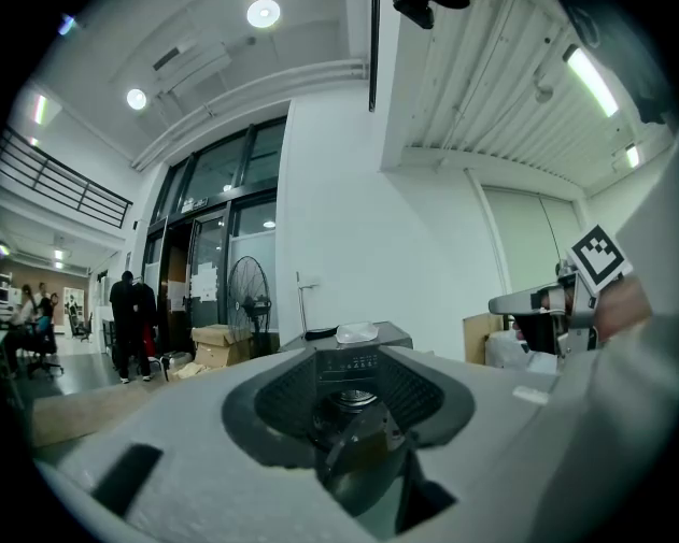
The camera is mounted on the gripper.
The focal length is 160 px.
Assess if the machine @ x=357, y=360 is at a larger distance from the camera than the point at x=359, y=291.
No.
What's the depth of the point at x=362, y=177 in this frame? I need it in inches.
62.2 in from the camera.
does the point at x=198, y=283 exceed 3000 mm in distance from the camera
No.
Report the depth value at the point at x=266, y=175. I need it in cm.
About 220.2 cm from the camera.
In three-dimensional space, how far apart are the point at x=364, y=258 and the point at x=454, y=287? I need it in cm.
Somewhere around 90.2 cm.
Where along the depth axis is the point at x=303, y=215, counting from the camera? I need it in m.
About 1.566 m.
